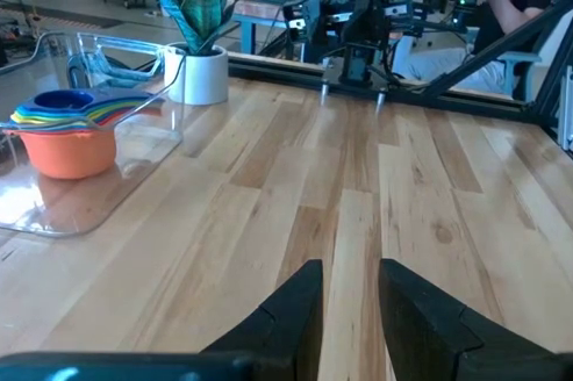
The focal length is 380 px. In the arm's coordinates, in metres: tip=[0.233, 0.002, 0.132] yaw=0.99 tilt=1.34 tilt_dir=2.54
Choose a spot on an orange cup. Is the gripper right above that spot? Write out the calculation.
Orange cup: pixel (71, 156)
Where the gripper would land: below the image
Offset right in the image ~ -0.244 m
Offset up in the image ~ 0.252 m
Image right, in the arm's axes = (cos(yaw), sin(yaw)) = (cos(0.99), sin(0.99)) = (0.549, 0.836)
Image up, in the arm's axes = (-sin(yaw), cos(yaw)) = (-0.836, 0.549)
Move = offset right * image right + offset up * image up = -0.244 * (0.549, 0.836) + 0.252 * (-0.836, 0.549) = (-0.345, -0.066) m
Target = tip + move = (0.233, 0.002) + (-0.345, -0.066) = (-0.112, -0.064) m
Length of the move = sqrt((-0.345)**2 + (-0.066)**2) = 0.351 m
Lined up (within 0.02 m)? 0.351 >= 0.02, so no
